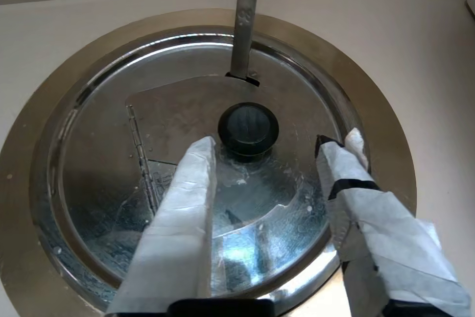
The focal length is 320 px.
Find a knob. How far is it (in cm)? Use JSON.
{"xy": [248, 128], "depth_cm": 22.6}
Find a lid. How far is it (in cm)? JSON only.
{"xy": [96, 179], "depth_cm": 22.7}
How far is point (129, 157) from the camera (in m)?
0.236
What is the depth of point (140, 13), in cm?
30.8
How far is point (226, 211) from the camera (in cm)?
21.5
